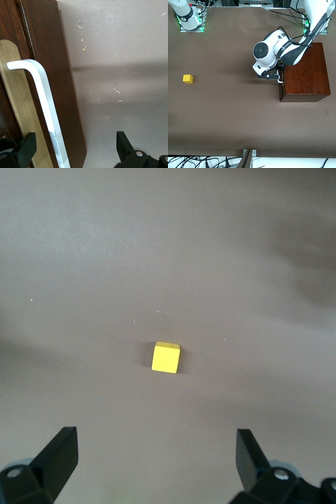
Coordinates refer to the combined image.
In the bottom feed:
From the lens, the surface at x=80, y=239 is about 0.55 m away.
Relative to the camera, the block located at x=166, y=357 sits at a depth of 0.53 m.
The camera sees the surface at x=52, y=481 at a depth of 0.12 m.
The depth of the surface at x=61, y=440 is 0.13 m.
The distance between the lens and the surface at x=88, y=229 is 0.54 m.
